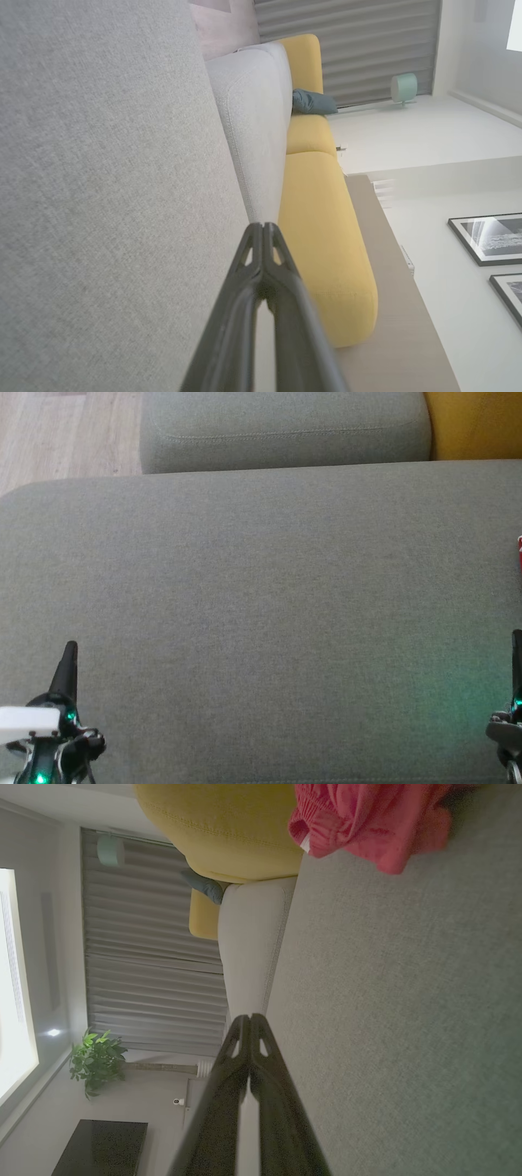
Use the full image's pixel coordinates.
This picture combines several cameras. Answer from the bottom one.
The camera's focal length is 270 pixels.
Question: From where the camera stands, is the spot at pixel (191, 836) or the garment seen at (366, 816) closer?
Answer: garment seen at (366, 816)

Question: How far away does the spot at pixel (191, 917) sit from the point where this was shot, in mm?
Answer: 2911

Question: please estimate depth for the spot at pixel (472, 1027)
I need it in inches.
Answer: 4.8

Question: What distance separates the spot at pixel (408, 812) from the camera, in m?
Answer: 0.136

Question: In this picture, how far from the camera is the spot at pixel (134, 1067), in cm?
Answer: 357.8

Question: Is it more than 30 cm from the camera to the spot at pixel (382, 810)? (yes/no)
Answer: No.

